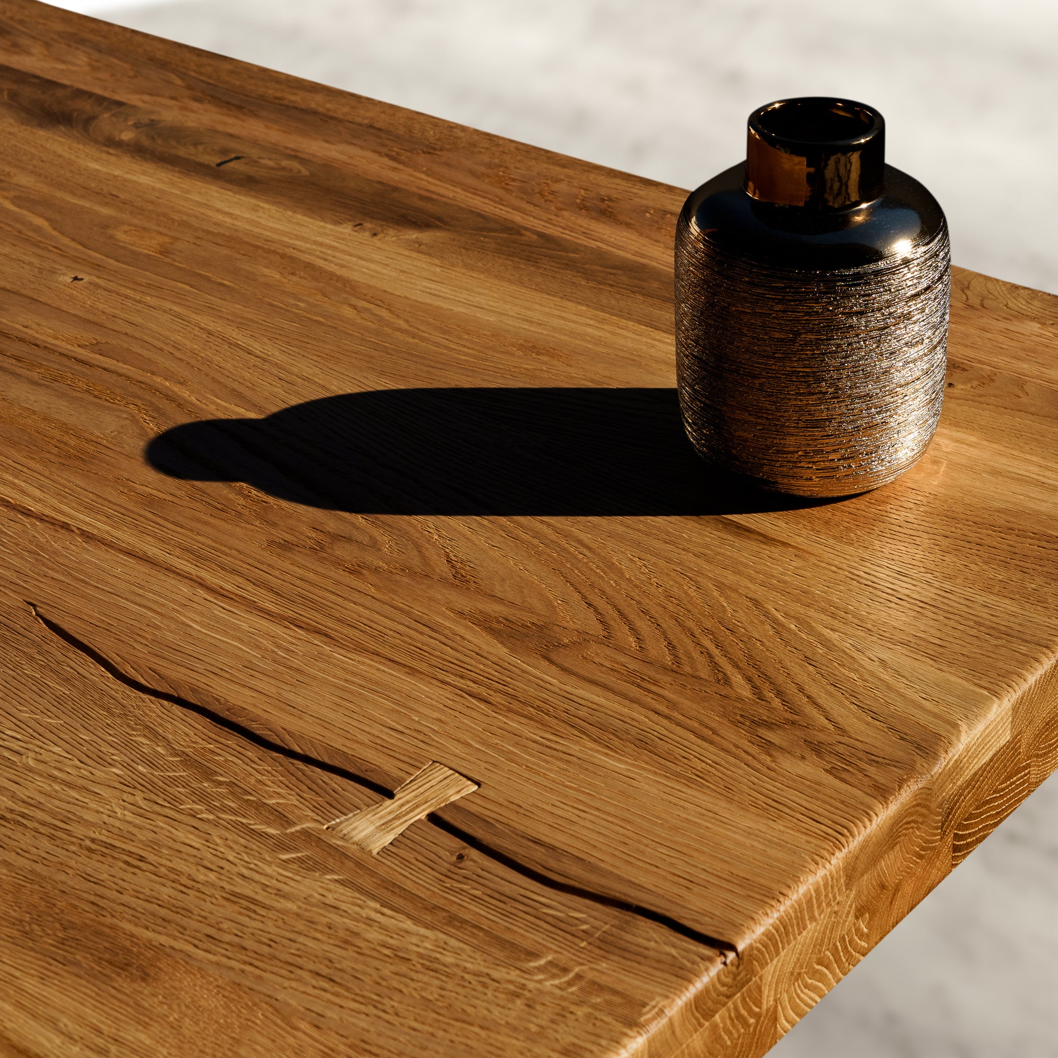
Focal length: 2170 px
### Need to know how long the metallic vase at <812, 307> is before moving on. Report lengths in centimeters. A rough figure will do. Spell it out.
Eighteen centimetres

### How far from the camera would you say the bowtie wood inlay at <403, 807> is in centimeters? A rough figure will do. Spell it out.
Eighty-eight centimetres

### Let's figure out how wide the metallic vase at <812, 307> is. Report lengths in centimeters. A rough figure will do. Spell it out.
Twelve centimetres

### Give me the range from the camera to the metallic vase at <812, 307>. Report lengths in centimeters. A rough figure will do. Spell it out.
Ninety-six centimetres

